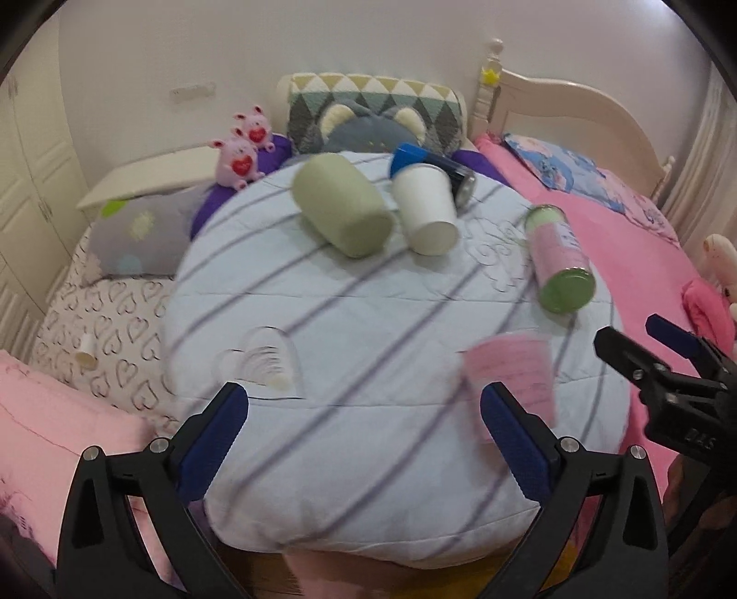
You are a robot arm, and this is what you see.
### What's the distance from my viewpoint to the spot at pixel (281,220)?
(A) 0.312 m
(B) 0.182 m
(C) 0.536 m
(A) 0.312 m

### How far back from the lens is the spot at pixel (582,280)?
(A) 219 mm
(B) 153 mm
(A) 219 mm

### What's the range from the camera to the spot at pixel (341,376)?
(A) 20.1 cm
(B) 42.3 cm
(A) 20.1 cm

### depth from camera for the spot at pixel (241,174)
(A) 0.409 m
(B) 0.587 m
(B) 0.587 m

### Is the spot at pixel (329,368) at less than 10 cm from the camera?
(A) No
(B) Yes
(A) No

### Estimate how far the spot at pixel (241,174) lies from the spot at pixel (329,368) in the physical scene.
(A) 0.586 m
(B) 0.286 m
(A) 0.586 m

